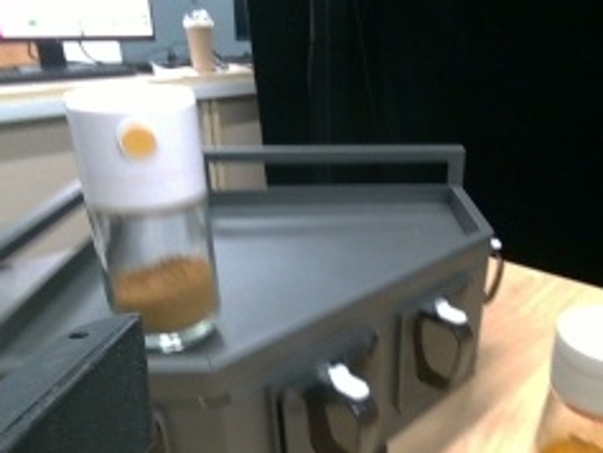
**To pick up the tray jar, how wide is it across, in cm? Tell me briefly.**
5.6 centimetres

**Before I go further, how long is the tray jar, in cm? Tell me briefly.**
Probably 12.9 centimetres.

